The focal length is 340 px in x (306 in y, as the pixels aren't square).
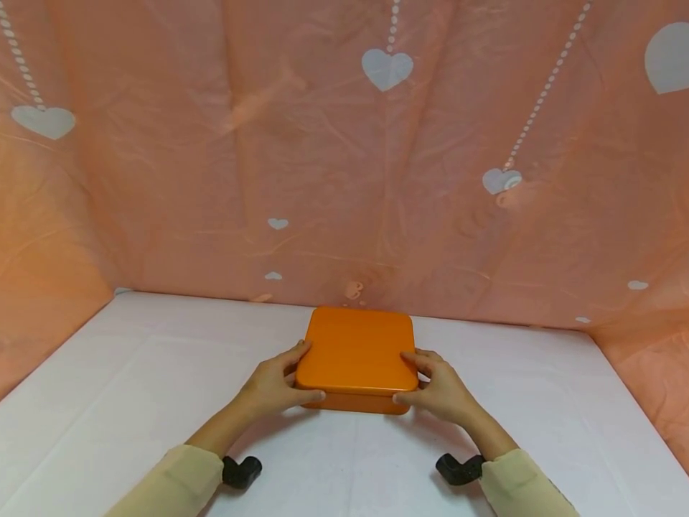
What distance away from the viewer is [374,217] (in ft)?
1.78

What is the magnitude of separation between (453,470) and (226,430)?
11.00 inches

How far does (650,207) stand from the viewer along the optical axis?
0.44 metres

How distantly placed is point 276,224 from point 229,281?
20.6cm

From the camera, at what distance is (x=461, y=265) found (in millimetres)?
616

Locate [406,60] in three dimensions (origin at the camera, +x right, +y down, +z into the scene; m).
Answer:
(0.072, -0.253, 0.384)

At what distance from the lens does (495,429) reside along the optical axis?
1.352ft

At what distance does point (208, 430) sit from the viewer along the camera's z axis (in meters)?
0.41

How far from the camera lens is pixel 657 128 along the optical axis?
0.38 metres

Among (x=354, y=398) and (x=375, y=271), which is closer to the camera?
(x=354, y=398)

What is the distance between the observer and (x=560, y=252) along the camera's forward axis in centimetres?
54.3

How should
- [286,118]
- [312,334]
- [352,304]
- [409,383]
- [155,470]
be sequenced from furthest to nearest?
[352,304] → [312,334] → [409,383] → [286,118] → [155,470]

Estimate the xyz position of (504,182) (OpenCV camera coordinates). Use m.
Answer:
(0.241, -0.128, 0.490)

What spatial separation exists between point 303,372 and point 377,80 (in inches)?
17.70

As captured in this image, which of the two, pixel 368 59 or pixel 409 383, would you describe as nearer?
pixel 368 59

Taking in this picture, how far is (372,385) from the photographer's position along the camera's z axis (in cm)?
49.9

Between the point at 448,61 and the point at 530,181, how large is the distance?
221mm

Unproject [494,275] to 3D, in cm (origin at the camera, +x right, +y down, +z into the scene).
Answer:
(28.1, 3.5, 61.3)

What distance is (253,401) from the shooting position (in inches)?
17.24

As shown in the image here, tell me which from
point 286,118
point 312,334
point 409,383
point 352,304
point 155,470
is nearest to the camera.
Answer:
point 155,470

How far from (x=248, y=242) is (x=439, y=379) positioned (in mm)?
396

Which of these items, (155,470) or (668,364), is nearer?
(155,470)

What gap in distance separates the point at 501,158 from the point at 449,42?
0.591 feet
